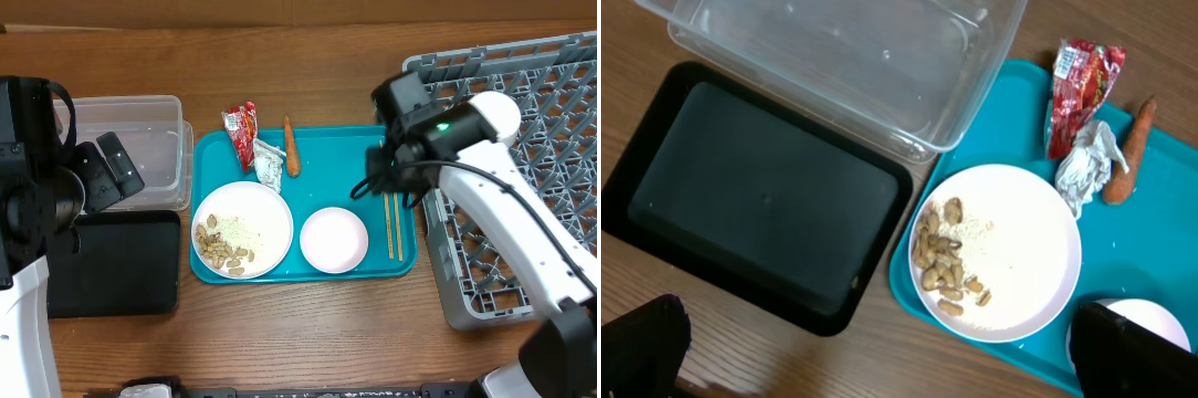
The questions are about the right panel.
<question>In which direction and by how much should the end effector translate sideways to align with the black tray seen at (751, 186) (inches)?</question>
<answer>left 5.4</answer>
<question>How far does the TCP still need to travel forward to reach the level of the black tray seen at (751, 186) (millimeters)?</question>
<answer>309</answer>
